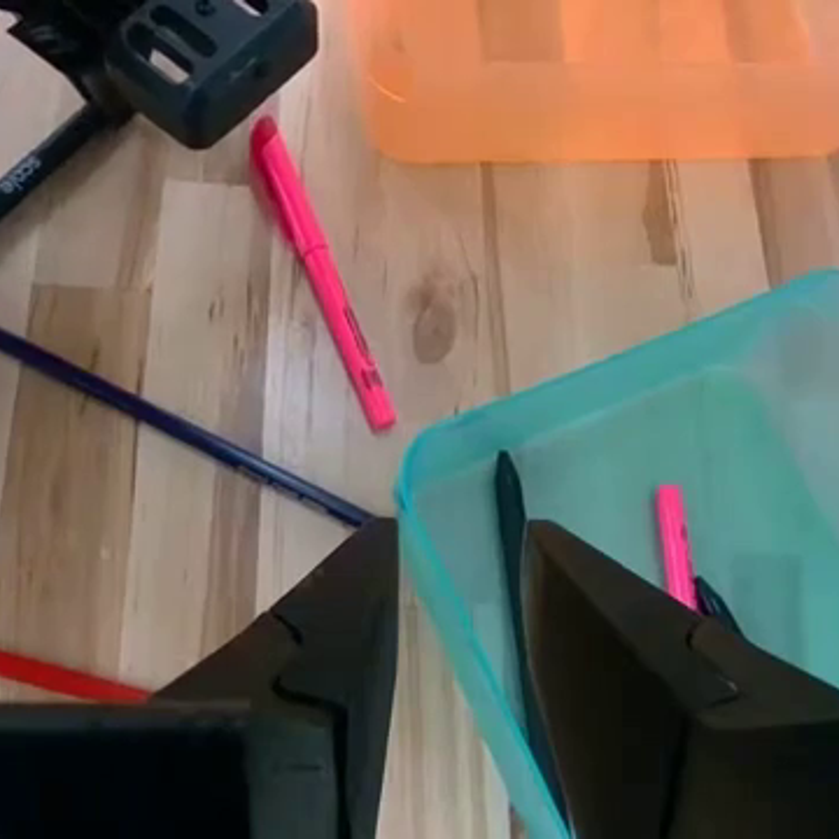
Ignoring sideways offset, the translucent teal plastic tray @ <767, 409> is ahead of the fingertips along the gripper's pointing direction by 20.9 cm.
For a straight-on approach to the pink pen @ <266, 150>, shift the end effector 6.7 cm left and 5.6 cm up.
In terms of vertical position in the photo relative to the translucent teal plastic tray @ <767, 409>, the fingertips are further down.
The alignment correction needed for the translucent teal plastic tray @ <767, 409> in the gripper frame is 14.5 cm right and 4.8 cm down.
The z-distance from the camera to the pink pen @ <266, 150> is 30.6 cm.
